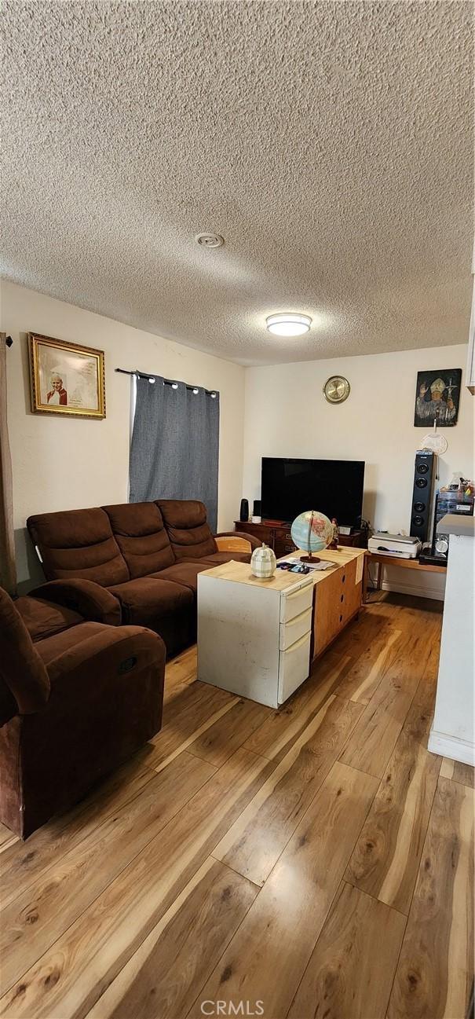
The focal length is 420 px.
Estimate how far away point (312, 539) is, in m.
2.73
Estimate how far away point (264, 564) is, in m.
2.27
